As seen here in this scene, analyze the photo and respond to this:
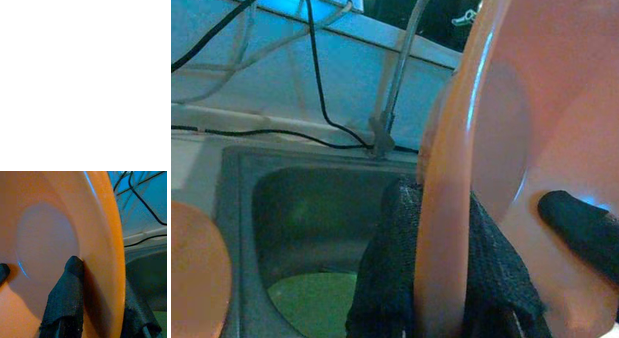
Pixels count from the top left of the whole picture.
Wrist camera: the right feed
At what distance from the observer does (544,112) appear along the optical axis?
153mm

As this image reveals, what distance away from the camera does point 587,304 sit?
0.15 m

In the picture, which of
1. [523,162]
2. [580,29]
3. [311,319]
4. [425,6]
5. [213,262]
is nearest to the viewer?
[580,29]

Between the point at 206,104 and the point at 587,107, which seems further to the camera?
the point at 206,104

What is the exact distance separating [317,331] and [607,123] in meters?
0.40

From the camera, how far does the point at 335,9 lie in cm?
45.4

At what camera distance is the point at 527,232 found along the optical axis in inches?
6.15

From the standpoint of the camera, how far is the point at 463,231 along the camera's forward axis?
0.06 metres

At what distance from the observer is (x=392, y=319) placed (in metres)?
0.05

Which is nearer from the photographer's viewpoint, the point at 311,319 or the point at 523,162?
the point at 523,162

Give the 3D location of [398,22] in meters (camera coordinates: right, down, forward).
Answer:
(0.006, -0.255, 0.520)

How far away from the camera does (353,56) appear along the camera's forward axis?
1.700 ft

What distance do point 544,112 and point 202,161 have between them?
41.2cm

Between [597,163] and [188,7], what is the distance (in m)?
0.49

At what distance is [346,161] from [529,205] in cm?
39.9

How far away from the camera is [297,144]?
52.9 centimetres

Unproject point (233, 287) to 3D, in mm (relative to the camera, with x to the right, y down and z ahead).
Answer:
(-124, 91, 231)
